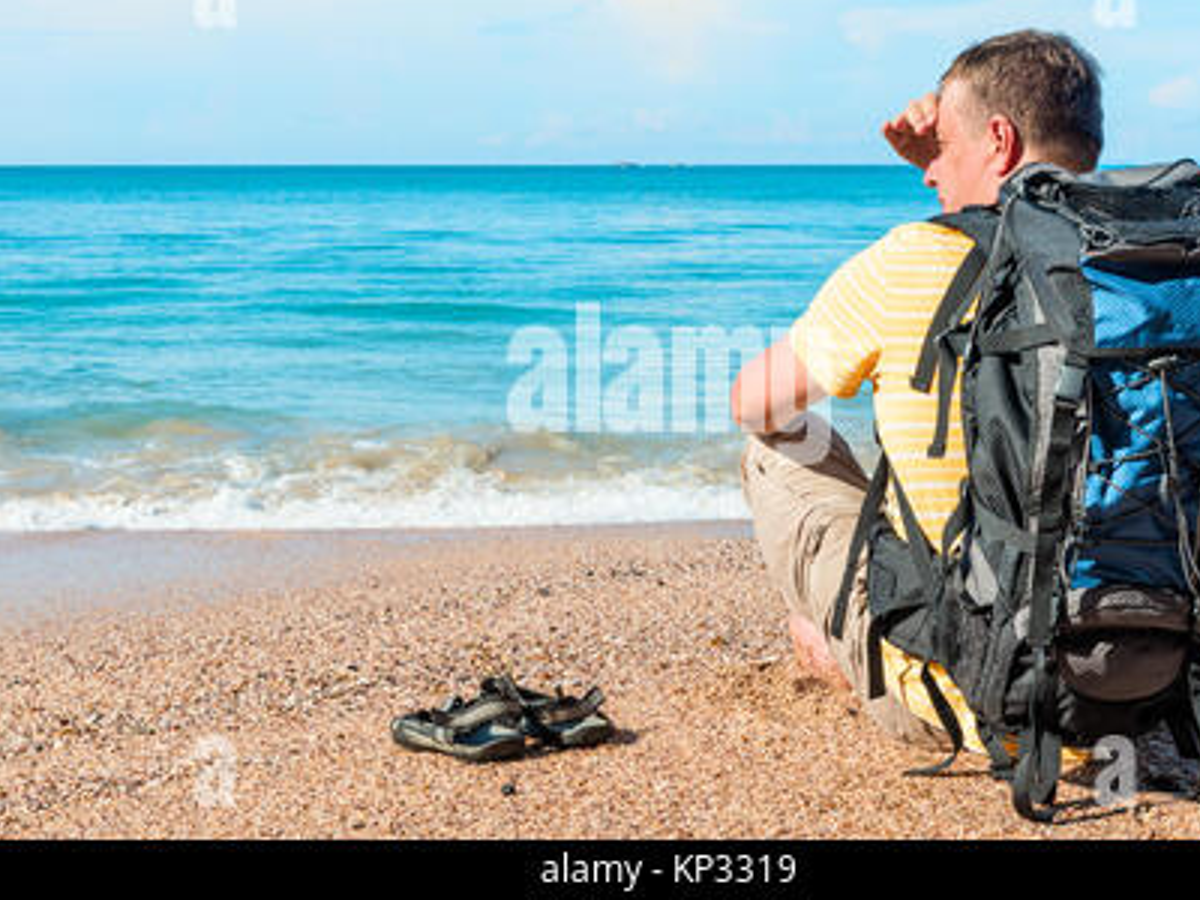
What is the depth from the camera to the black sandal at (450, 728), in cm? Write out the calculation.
Opposite edges: (394, 742), (522, 720)
Actual size parallel to the image plane ≈ 34.0 cm
Size in pixels = sqrt((522 - 394)^2 + (742 - 720)^2) = 130 px
Focal length ≈ 1420 px
Distance = focal length * actual size / size in pixels = 1420 * 34.0 / 130 = 371.4 cm
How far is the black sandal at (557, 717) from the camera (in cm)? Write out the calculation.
Opposite edges: (481, 692), (603, 708)
Actual size parallel to the image plane ≈ 33.1 cm
Size in pixels = sqrt((603 - 481)^2 + (708 - 692)^2) = 123 px
Distance = focal length * actual size / size in pixels = 1420 * 33.1 / 123 = 382.1 cm
